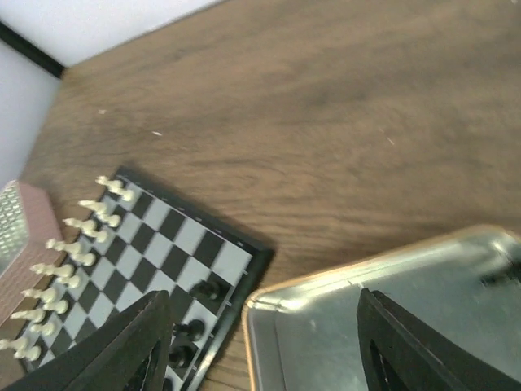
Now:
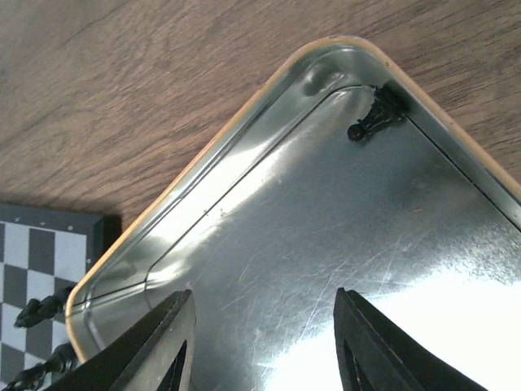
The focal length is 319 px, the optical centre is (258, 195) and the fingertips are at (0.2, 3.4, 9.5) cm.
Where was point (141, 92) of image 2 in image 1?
[328, 180]
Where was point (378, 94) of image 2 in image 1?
[512, 265]
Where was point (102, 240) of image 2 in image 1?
[261, 263]
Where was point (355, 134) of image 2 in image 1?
[487, 280]
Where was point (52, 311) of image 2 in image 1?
[206, 294]
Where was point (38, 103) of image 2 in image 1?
[244, 150]
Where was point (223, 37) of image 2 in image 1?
[405, 175]
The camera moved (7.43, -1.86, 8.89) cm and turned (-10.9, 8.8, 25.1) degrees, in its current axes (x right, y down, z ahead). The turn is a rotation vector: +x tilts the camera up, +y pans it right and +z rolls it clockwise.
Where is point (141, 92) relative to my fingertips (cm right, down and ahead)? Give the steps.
In image 1: (328, 180)
Lens distortion: small
With the camera's turn undone = (328, 180) rotated by (10.9, -8.8, -25.1) degrees = (254, 102)
Disparity in x = 254 - 141 = 113 px
Pixels from centre = 254 - 258 = -4 px
Depth = (focal length * move right - pixels from centre * move ahead) / disparity = (319 * 7.43 - (-4) * 8.89) / 113 = (2370.17 - (-35.56)) / 113 = 2405.73 / 113 = 21.3 cm
Right of the camera = (x - centre x) * depth / focal length = (141 - 258) * 21.3 / 319 = -7.8 cm
Down from the camera = (y - centre y) * depth / focal length = (92 - 195) * 21.3 / 319 = -6.9 cm
Offset = (right, down, depth) - fingertips = (-7.8, -6.9, 21.3) - (0.2, 3.4, 9.5) = (-8.0, -10.3, 11.8) cm
Between the fingers? no
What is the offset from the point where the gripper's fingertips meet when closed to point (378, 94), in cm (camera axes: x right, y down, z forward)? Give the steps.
In image 1: (512, 265)
Lens distortion: too large to triangulate
Estimated depth ≈ 13.2 cm
Right of the camera = (x - centre x) * depth / focal length = (378 - 258) * 13.2 / 319 = 5.0 cm
Down from the camera = (y - centre y) * depth / focal length = (94 - 195) * 13.2 / 319 = -4.2 cm
Offset = (right, down, depth) - fingertips = (5.0, -4.2, 13.2) - (0.2, 3.4, 9.5) = (4.8, -7.6, 3.7) cm
Between the fingers? no
